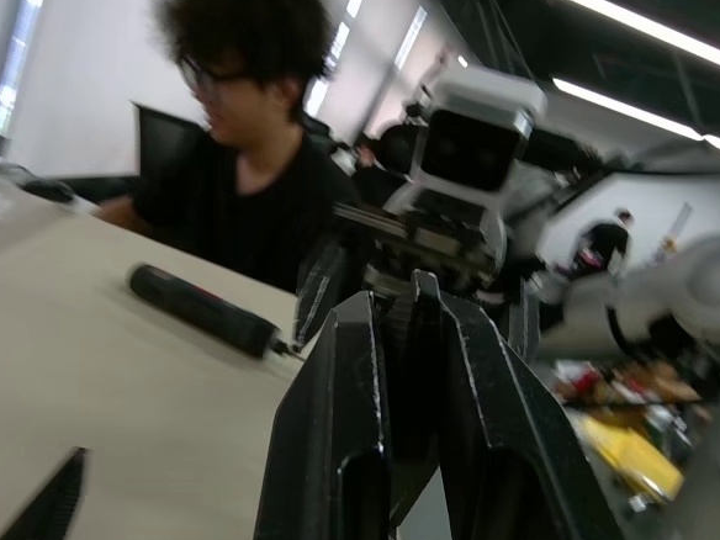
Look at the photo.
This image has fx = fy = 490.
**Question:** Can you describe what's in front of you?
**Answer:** I see a pale tabletop with a dark, cylindrical tool lying on it, and a person with dark curly hair and glasses beside the table. A white robot arm with a black gripper is across from me, and my own dark gripper fingers are in the foreground. Behind them is an indoor space with bright strip lights and a cluttered pile of items to the right.

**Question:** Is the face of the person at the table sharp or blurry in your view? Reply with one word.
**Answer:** Blurry

**Question:** Find the difference in distance from the camera, the seated person located at [244, 168] versus the point at [327, 358]. (in mm)
**Answer:** 807 millimetres

**Question:** Which is closer: the point at [398, 306], the electric screwdriver located at [202, 308]?
**Answer:** the point at [398, 306]

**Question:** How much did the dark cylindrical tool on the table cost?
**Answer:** I can't tell its price.

**Question:** depth of the point at [311, 9]
(in mm)
**Answer:** 763 millimetres

